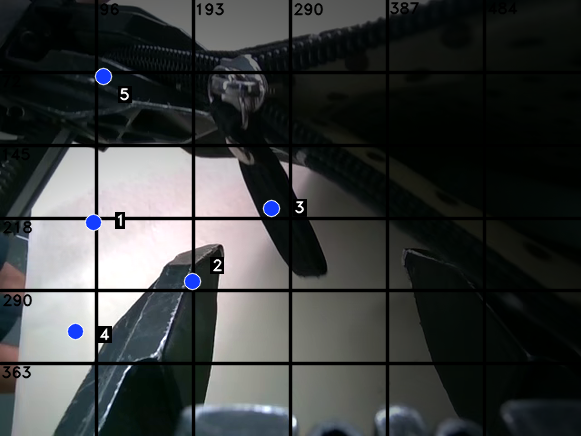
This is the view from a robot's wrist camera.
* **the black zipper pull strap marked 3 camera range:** 84 mm
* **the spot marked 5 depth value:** 89 mm
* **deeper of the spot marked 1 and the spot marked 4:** the spot marked 1
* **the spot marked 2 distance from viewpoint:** 74 mm
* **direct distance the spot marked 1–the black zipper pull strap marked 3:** 204 mm
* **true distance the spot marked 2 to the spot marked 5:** 57 mm
